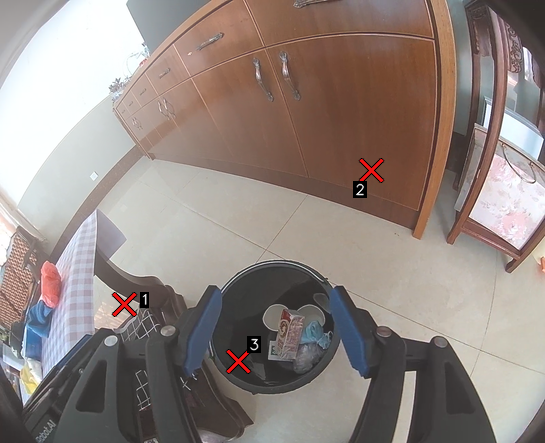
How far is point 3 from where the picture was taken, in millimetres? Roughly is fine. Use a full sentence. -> Point 3 has a depth from the camera of 354 millimeters.
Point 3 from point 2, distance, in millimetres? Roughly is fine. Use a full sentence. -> Taking depth into account, point 3 and point 2 are 551 millimeters apart.
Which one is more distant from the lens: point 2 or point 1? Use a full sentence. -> Of the two, point 2 and point 1, the farther is point 1.
